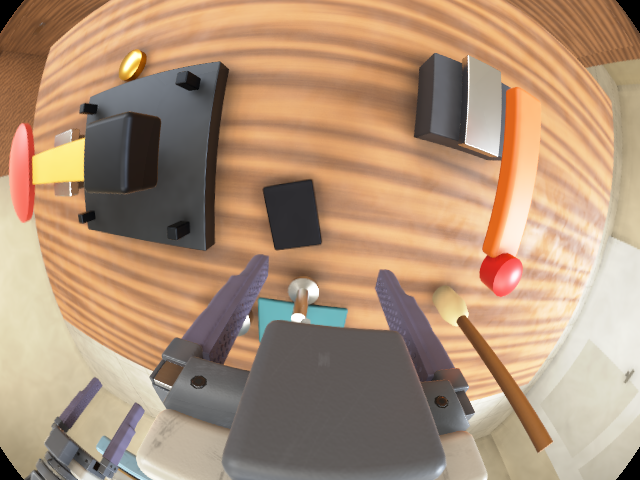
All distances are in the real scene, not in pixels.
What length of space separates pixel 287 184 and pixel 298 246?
0.248 ft

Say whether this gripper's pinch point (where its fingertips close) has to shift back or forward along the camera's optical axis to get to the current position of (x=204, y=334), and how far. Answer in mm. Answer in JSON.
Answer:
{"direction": "back", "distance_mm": 90}

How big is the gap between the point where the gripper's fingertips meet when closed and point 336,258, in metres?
0.131

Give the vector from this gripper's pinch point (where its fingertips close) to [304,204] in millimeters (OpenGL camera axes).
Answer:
(-20, 65, -95)

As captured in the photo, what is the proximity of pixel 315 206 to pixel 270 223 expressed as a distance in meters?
0.058

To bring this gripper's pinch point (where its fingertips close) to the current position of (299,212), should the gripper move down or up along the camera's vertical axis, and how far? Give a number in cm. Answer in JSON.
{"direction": "up", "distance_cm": 5.6}

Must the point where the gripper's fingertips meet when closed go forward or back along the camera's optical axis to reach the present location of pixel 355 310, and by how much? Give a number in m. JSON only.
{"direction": "forward", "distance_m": 0.154}

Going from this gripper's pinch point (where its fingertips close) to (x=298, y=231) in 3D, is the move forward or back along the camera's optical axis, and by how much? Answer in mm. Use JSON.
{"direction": "forward", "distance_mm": 105}

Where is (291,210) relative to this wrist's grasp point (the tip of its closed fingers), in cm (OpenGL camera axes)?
(-3.6, 5.9, -9.7)

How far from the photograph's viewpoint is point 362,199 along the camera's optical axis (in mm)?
272

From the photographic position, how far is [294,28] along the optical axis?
0.204 metres

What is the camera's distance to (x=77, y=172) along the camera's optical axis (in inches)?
4.09

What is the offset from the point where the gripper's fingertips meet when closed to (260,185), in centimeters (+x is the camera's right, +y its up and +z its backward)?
(-7.5, 9.1, -10.3)

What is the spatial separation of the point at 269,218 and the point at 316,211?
5.7cm

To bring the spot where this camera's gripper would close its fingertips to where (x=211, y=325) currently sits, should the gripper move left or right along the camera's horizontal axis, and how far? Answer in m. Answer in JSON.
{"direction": "left", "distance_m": 0.047}

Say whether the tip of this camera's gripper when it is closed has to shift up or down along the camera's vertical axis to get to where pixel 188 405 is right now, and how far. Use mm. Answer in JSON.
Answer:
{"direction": "down", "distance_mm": 16}

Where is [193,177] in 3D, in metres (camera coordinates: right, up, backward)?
(-0.152, 0.075, -0.240)

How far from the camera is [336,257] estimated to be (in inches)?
11.65

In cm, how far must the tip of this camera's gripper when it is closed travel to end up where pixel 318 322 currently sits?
18.0

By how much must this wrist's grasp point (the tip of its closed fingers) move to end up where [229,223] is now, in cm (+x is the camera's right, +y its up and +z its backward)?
(-12.1, 4.6, -11.9)
